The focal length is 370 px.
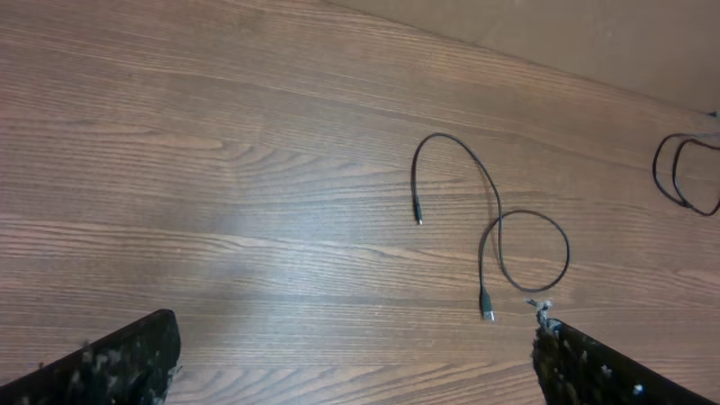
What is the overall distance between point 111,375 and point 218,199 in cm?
42.4

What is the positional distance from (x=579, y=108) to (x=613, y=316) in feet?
1.32

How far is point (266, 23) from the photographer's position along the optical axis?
1.761ft

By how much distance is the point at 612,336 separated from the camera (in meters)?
0.65

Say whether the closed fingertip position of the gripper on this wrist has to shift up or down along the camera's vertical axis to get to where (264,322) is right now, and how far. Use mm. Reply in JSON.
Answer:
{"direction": "down", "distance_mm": 117}

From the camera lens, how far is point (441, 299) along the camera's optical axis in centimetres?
55.1

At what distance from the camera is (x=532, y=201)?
2.111 ft

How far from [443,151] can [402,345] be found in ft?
1.01

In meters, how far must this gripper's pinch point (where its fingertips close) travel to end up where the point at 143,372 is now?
0.05

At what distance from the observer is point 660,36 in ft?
2.04

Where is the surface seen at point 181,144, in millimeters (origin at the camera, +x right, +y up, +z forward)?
(-231, 76, 467)

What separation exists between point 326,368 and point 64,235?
0.35 metres

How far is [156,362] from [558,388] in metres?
0.10

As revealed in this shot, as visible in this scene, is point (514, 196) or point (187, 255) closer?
point (187, 255)

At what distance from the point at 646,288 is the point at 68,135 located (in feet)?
3.18

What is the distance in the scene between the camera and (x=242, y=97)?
505mm

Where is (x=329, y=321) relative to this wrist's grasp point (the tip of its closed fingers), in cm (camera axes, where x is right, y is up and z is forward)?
(-4.2, -12.4, 39.5)

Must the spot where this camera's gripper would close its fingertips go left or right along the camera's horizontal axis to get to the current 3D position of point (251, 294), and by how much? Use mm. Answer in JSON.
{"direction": "left", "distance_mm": 139}

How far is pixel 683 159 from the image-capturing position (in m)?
0.81

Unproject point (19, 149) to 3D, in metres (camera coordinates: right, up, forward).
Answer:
(-0.387, 0.062, 0.409)

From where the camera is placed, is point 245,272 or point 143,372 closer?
point 143,372

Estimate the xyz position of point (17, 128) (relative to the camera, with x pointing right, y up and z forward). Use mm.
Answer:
(-391, 85, 412)

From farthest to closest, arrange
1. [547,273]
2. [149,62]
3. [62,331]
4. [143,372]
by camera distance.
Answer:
[547,273]
[149,62]
[62,331]
[143,372]

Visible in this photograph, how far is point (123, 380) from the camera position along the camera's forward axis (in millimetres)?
75

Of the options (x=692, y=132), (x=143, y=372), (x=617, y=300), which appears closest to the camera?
(x=143, y=372)

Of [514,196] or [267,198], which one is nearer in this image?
[267,198]

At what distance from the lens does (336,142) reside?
54.0 centimetres
